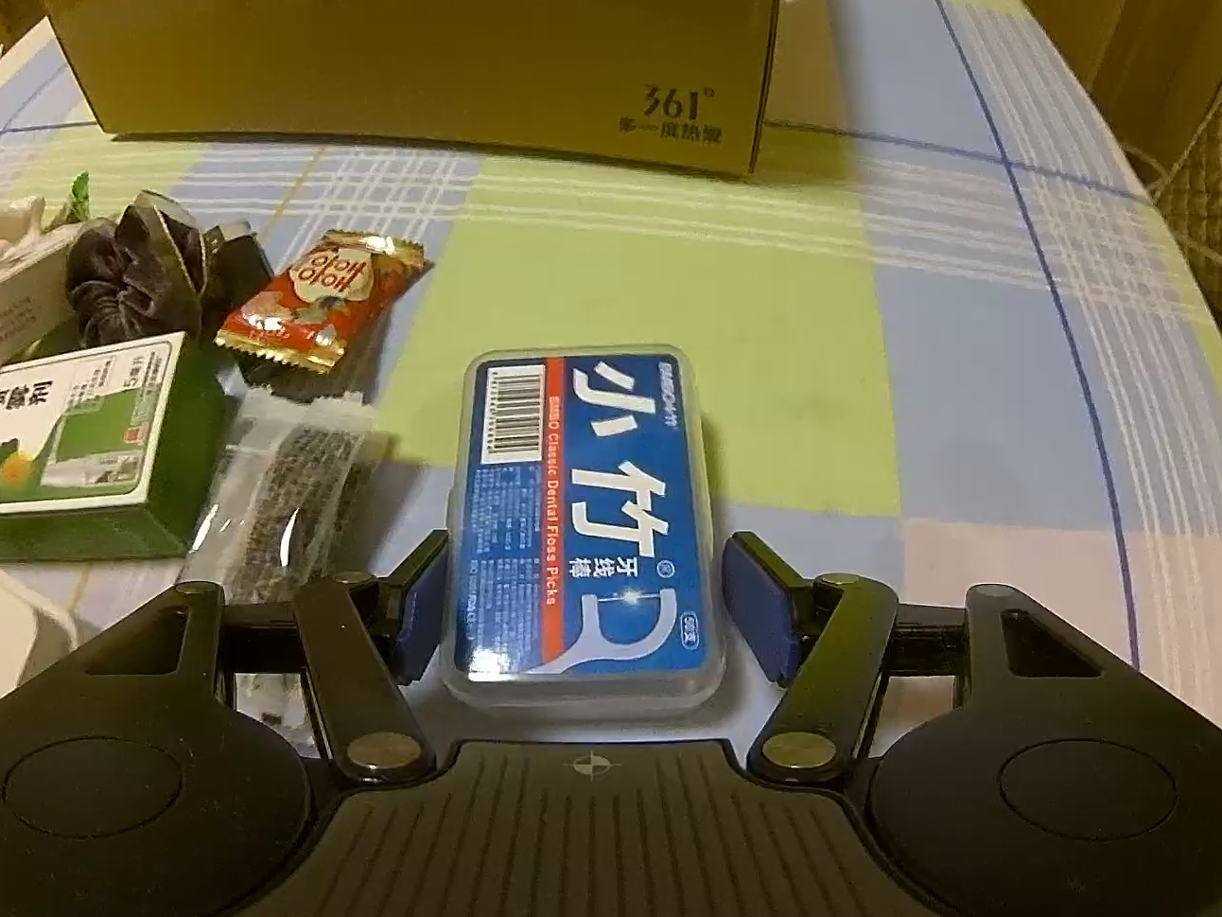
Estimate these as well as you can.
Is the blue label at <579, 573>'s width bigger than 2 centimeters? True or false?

True.

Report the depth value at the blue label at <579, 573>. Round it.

That's 12 centimeters.

